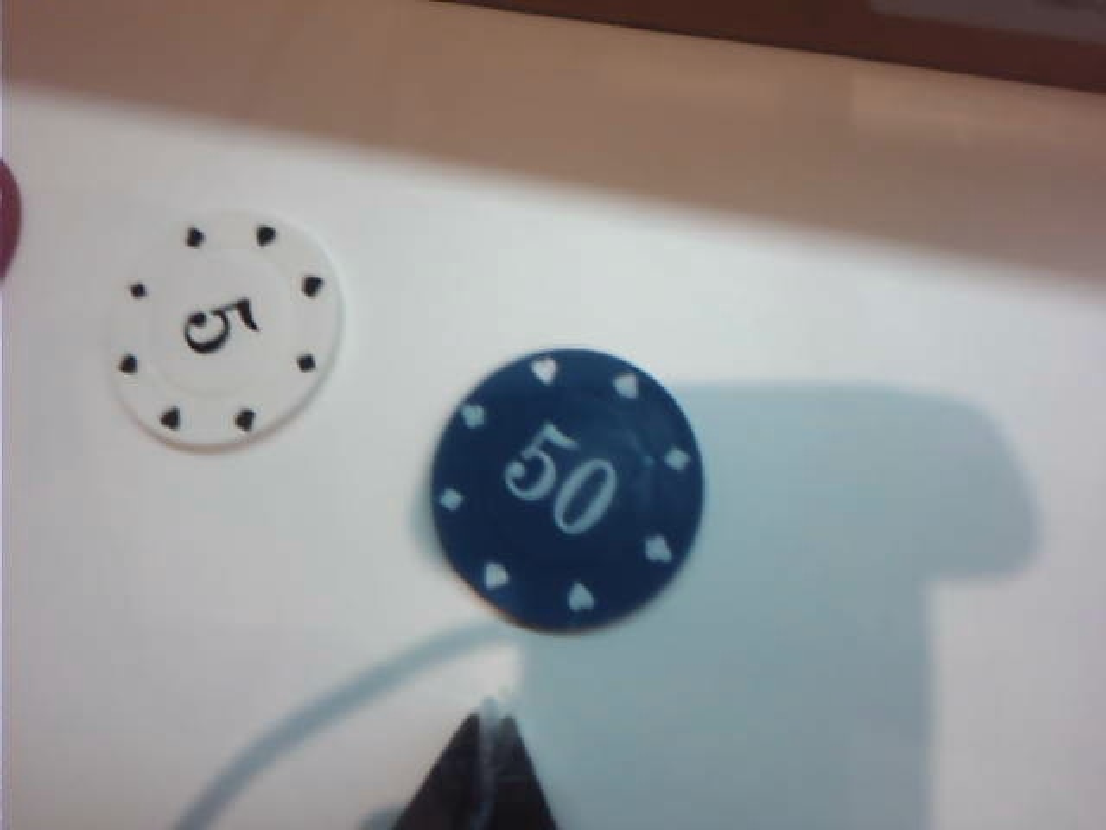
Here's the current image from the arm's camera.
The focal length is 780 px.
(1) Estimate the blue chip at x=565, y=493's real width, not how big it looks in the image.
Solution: approximately 0.038 m
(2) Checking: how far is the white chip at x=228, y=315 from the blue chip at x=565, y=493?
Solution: approximately 0.061 m
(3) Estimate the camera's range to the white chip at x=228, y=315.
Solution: approximately 0.125 m
